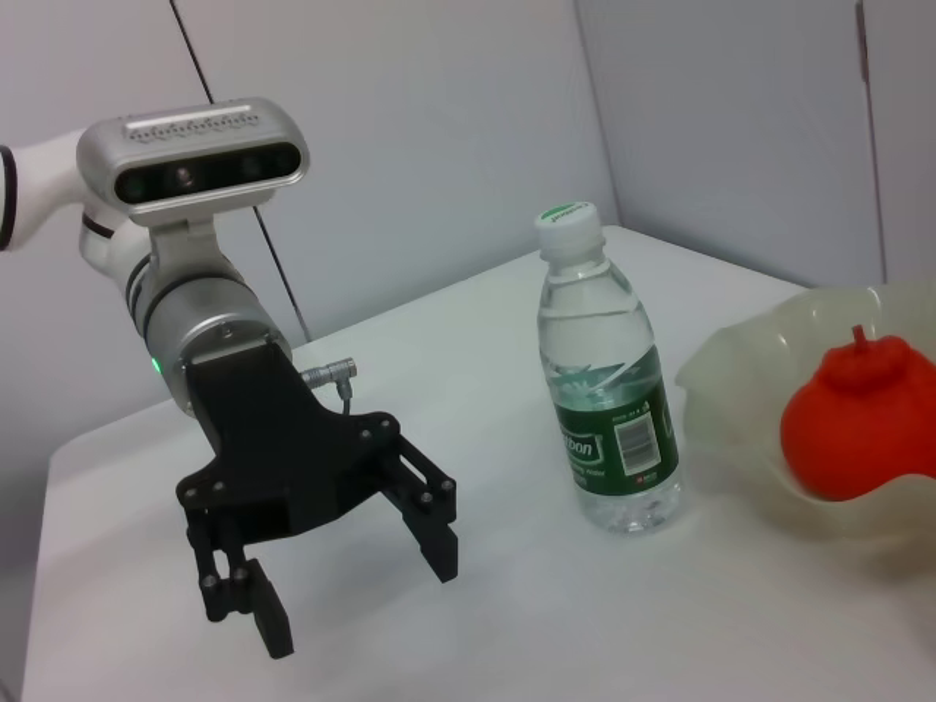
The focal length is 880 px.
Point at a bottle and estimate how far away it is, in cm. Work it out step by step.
Pixel: (607, 395)
Edge pixels: (561, 204), (642, 529)
Size in the image = √((642 − 561)² + (529 − 204)²) = 335 px
Physical size ≈ 18.2 cm
Distance = focal length × physical size / size in the image = 880 × 18.2 / 335 = 47.8 cm
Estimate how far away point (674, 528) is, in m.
0.480
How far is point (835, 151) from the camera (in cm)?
60.2
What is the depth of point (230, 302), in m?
0.442
